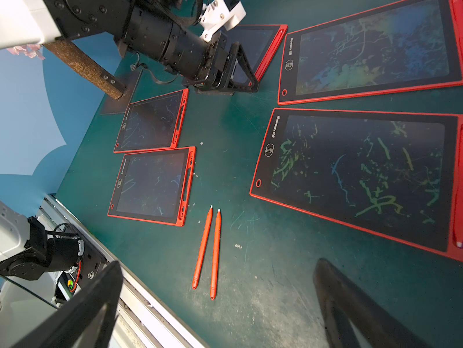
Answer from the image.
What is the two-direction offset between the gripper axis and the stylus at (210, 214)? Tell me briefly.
Move 0.7 cm left and 13.0 cm down.
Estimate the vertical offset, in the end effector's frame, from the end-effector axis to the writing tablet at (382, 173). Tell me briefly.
Shift 2.7 cm down.
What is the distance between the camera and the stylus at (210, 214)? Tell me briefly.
Looks like 32.7 cm.
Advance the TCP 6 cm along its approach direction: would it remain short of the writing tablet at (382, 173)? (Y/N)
Y
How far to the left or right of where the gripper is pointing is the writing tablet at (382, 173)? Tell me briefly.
20.0 cm right, more or less.
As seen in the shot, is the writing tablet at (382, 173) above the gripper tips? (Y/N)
Y.
